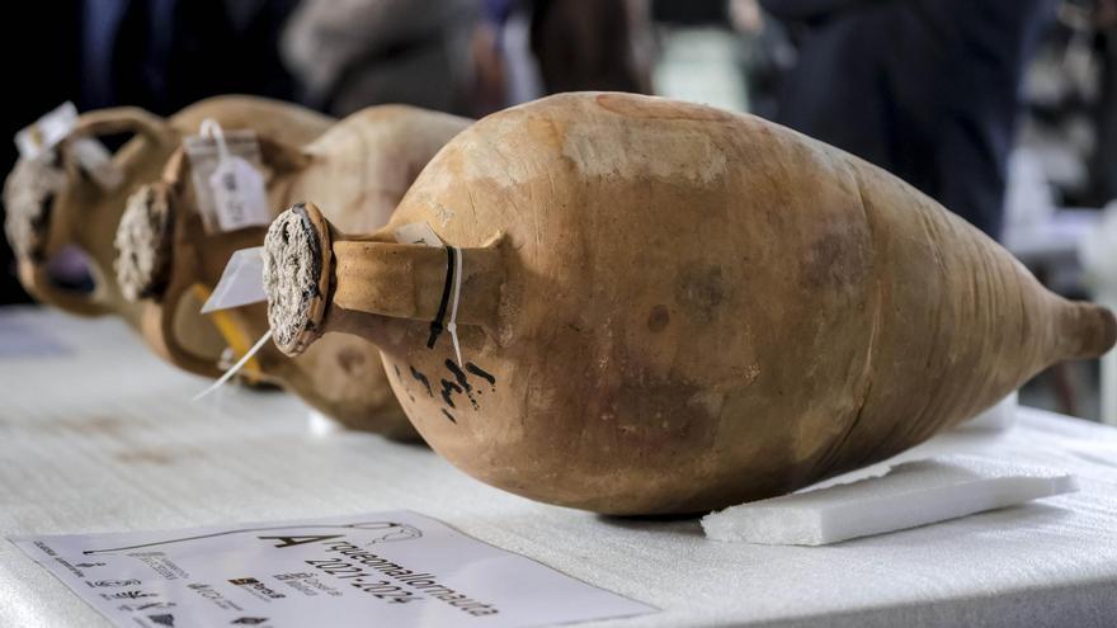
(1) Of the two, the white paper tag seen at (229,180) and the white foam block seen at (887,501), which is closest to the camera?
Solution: the white foam block
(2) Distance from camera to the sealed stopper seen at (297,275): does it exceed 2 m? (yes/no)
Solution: no
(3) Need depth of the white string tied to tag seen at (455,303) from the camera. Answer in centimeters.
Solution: 145.0 cm
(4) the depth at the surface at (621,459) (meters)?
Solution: 1.506 m
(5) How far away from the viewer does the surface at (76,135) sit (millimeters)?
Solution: 2111 mm
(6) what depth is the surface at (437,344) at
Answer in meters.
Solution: 1.494 m
